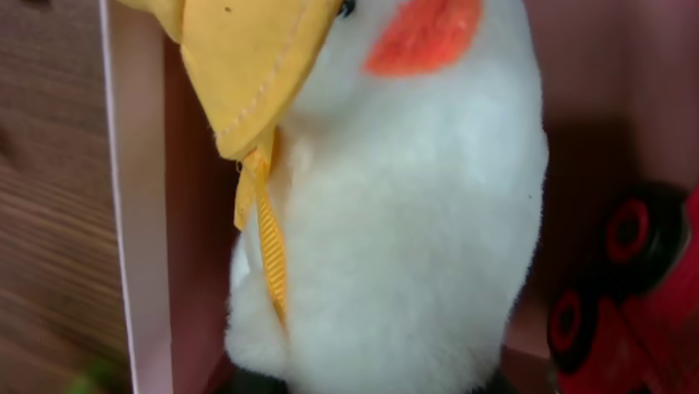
Relative move from jaws to the red plastic toy truck at [676, 322]? Tell me briefly. -> Move the gripper 81 millimetres right, 17 millimetres down and 15 millimetres forward.
